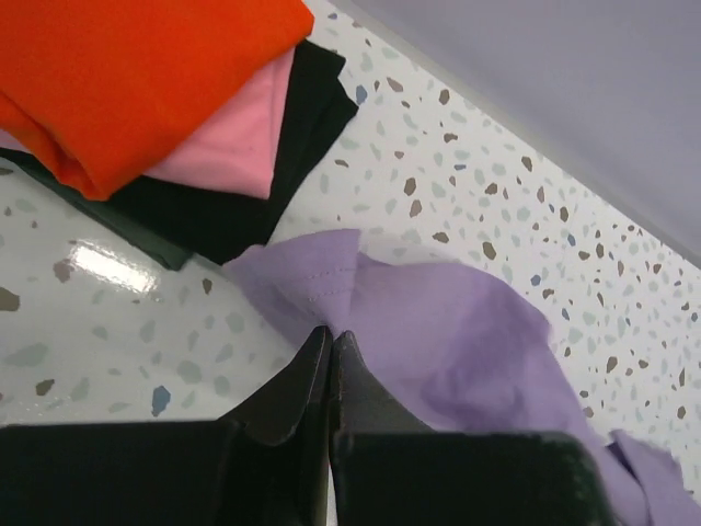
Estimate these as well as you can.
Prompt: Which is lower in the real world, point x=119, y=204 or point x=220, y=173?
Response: point x=119, y=204

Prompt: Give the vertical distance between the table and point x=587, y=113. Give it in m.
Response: 0.052

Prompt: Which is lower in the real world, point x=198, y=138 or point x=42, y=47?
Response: point x=198, y=138

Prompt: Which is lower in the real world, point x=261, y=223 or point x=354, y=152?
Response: point x=354, y=152

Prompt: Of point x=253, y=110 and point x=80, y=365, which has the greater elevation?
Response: point x=253, y=110

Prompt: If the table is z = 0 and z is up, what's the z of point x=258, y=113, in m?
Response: 0.057

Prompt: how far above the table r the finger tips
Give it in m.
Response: 0.216

